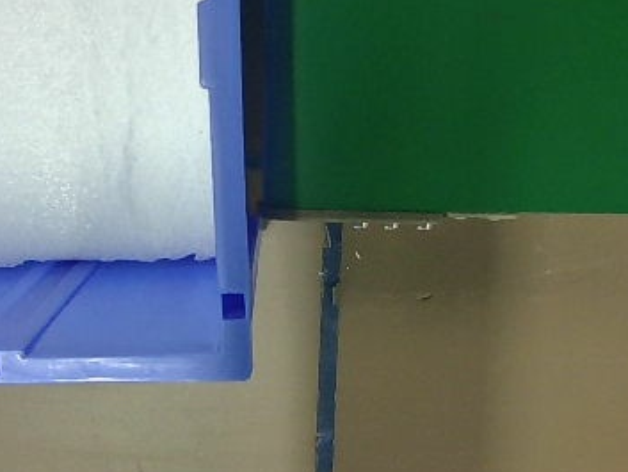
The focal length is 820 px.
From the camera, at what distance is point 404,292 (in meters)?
0.451

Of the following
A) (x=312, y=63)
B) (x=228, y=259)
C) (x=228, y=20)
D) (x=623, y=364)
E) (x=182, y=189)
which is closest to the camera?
(x=228, y=20)

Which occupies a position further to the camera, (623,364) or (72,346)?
(623,364)

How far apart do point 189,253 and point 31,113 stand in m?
0.103

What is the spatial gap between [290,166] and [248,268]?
0.074m

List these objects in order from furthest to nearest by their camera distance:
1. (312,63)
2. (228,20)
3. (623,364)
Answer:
(623,364)
(312,63)
(228,20)

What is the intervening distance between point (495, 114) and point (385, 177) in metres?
0.054

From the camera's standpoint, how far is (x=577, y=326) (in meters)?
0.458

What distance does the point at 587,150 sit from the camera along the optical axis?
36.4cm

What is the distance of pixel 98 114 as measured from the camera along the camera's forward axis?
0.389 m

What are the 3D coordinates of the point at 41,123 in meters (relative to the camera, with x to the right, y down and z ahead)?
(-0.132, -0.054, 0.389)

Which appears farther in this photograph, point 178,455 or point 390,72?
point 178,455

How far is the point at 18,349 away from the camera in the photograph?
30.8cm

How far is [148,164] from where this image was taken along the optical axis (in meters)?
0.396

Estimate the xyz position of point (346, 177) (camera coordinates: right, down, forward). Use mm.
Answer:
(14, -26, 362)

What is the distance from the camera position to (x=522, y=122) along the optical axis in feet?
1.182

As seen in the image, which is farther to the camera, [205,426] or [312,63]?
[205,426]

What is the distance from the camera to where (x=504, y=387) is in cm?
46.5

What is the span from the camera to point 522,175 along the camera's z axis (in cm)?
36.4

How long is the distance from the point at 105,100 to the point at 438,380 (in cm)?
23.3

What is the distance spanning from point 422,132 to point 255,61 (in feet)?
0.265

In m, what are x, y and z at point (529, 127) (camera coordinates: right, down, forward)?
(0.092, -0.047, 0.361)

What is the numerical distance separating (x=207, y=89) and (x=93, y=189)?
0.446 feet
